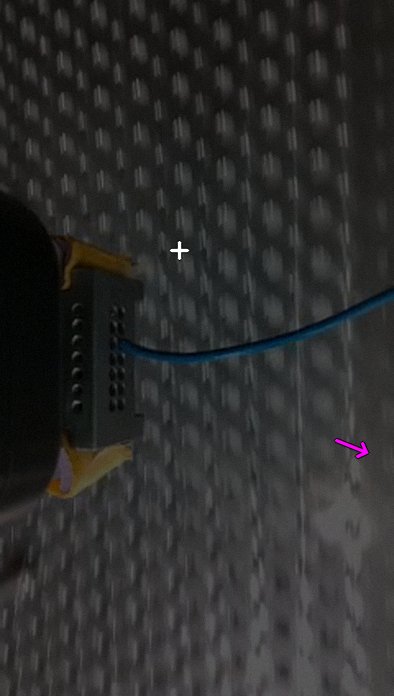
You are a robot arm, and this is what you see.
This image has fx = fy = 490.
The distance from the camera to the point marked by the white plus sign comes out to 229 mm.
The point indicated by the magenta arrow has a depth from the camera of 204 mm.
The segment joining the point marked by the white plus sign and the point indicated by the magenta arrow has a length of 120 mm.
